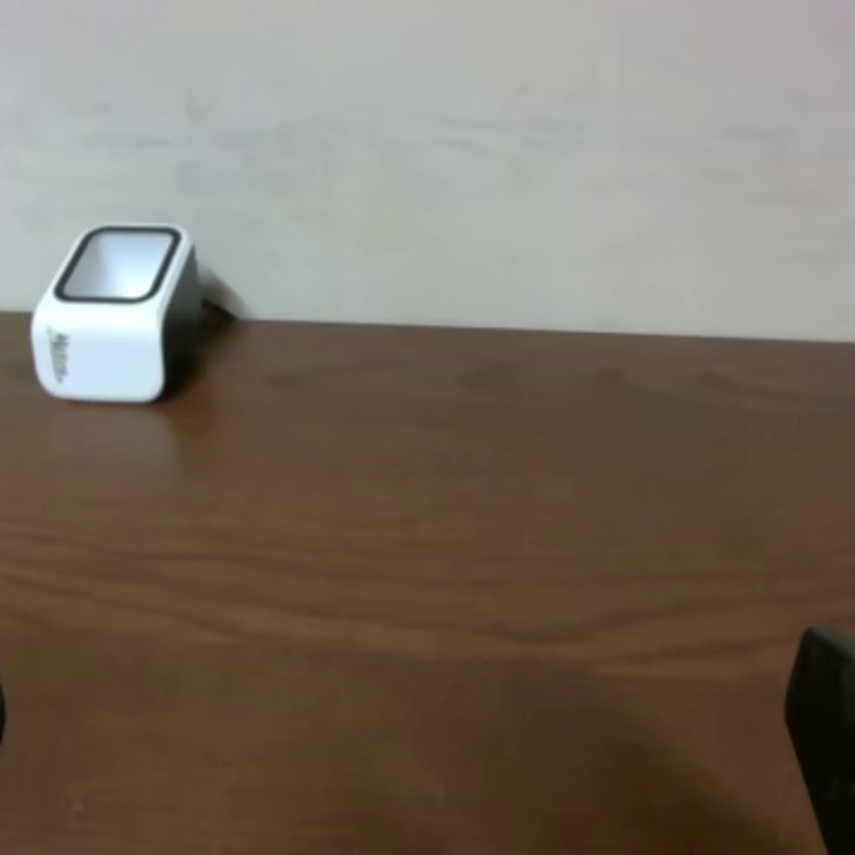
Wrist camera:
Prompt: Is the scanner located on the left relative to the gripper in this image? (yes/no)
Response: Yes.

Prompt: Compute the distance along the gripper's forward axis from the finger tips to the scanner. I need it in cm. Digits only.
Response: 38.6

